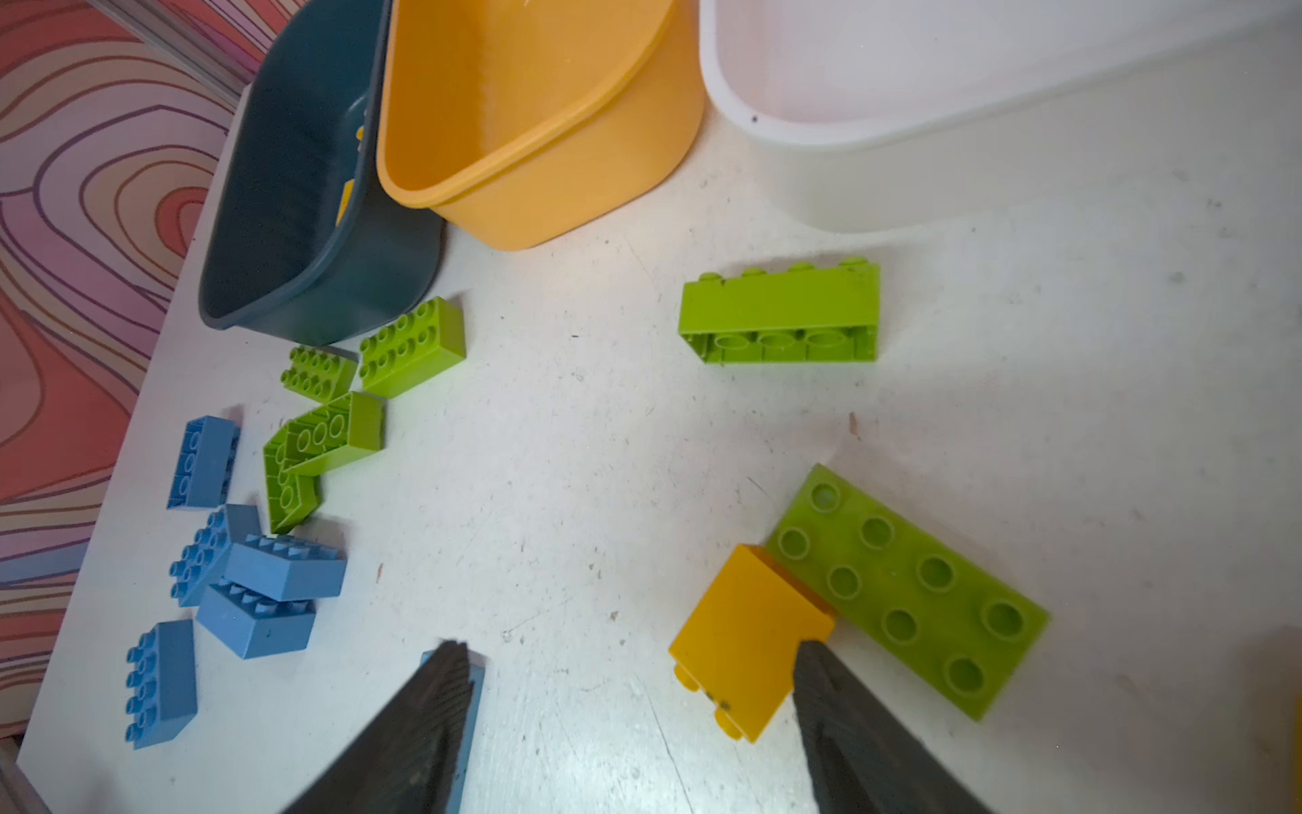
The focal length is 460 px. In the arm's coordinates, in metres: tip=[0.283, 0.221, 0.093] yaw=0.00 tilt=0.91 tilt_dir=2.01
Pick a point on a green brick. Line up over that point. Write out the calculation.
Green brick: at (938, 612)
Spot straight below the gripper: (702, 637)
Offset right in the picture ≈ 0.063 m
Offset up in the picture ≈ 0.008 m
Picture right, in the arm's axes = (cos(yaw), sin(yaw)) = (cos(0.00), sin(0.00)) = (1.000, 0.000)
Picture up, in the arm's axes = (-sin(yaw), cos(yaw)) = (0.000, 1.000)
Move = offset right * picture right + offset up * picture up = 0.063 * (1.000, 0.000) + 0.008 * (0.000, 1.000) = (0.063, 0.008) m
Target = tip + move = (0.283, 0.221) + (0.063, 0.008) = (0.346, 0.229) m
Distance to move = sqrt(0.063^2 + 0.008^2) = 0.064 m
Lined up before moving (within 0.02 m)? 0.064 >= 0.02, so no
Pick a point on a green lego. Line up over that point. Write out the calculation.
Green lego: at (418, 346)
Spot straight below the gripper: (702, 637)
Offset right in the picture ≈ -0.157 m
Offset up in the picture ≈ 0.129 m
Picture right, in the arm's axes = (cos(yaw), sin(yaw)) = (cos(0.00), sin(0.00)) = (1.000, 0.000)
Picture up, in the arm's axes = (-sin(yaw), cos(yaw)) = (0.000, 1.000)
Move = offset right * picture right + offset up * picture up = -0.157 * (1.000, 0.000) + 0.129 * (0.000, 1.000) = (-0.157, 0.129) m
Target = tip + move = (0.283, 0.221) + (-0.157, 0.129) = (0.126, 0.350) m
Distance to move = sqrt((-0.157)^2 + 0.129^2) = 0.203 m
Lined up before moving (within 0.02 m)? 0.203 >= 0.02, so no
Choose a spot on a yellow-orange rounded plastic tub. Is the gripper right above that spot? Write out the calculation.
Yellow-orange rounded plastic tub: at (571, 111)
Spot straight below the gripper: (702, 637)
Offset right in the picture ≈ -0.024 m
Offset up in the picture ≈ 0.167 m
Picture right, in the arm's axes = (cos(yaw), sin(yaw)) = (cos(0.00), sin(0.00)) = (1.000, 0.000)
Picture up, in the arm's axes = (-sin(yaw), cos(yaw)) = (0.000, 1.000)
Move = offset right * picture right + offset up * picture up = -0.024 * (1.000, 0.000) + 0.167 * (0.000, 1.000) = (-0.024, 0.167) m
Target = tip + move = (0.283, 0.221) + (-0.024, 0.167) = (0.259, 0.388) m
Distance to move = sqrt((-0.024)^2 + 0.167^2) = 0.169 m
Lined up (within 0.02 m)? 0.169 >= 0.02, so no
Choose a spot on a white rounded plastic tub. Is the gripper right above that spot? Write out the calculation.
White rounded plastic tub: at (865, 72)
Spot straight below the gripper: (702, 637)
Offset right in the picture ≈ 0.075 m
Offset up in the picture ≈ 0.198 m
Picture right, in the arm's axes = (cos(yaw), sin(yaw)) = (cos(0.00), sin(0.00)) = (1.000, 0.000)
Picture up, in the arm's axes = (-sin(yaw), cos(yaw)) = (0.000, 1.000)
Move = offset right * picture right + offset up * picture up = 0.075 * (1.000, 0.000) + 0.198 * (0.000, 1.000) = (0.075, 0.198) m
Target = tip + move = (0.283, 0.221) + (0.075, 0.198) = (0.358, 0.419) m
Distance to move = sqrt(0.075^2 + 0.198^2) = 0.212 m
Lined up (within 0.02 m)? 0.212 >= 0.02, so no
